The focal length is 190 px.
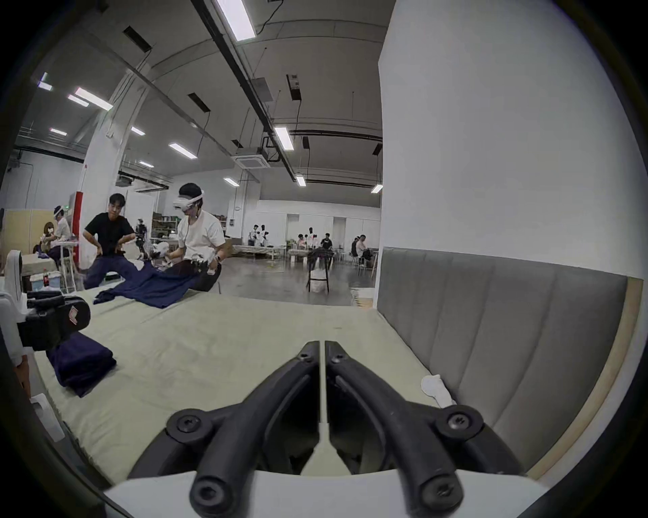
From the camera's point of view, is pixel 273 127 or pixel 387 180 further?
pixel 273 127

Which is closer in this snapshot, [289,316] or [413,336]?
[413,336]

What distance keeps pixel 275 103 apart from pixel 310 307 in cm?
647.4

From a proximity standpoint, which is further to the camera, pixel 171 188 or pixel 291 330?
pixel 171 188

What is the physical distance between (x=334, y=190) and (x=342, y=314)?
7.613m

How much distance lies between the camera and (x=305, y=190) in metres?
7.839

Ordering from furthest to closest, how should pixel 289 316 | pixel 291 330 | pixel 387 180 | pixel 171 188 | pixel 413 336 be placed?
1. pixel 171 188
2. pixel 387 180
3. pixel 289 316
4. pixel 291 330
5. pixel 413 336

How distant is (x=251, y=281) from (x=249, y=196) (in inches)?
216.05

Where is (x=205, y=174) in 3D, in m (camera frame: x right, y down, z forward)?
(-5.796, -4.143, 7.646)

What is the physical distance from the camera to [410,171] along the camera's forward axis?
37.82 inches

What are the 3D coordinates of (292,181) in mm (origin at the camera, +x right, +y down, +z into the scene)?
(-1387, -3392, 7843)

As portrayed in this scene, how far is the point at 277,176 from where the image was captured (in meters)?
7.815

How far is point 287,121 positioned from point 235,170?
3.871m

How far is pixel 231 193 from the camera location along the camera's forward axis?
7809mm

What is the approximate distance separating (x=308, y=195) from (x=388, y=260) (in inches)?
292.98

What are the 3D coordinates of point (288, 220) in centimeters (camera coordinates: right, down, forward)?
(-146.2, -162.6, 776.2)

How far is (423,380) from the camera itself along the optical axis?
42.1 cm

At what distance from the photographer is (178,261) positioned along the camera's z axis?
4.445 feet

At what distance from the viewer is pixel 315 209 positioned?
7829mm

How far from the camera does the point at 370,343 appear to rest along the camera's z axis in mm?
695

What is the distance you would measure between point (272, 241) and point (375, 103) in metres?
6.376

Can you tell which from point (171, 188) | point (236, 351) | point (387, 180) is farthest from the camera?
point (171, 188)

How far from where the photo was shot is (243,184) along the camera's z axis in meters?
7.753
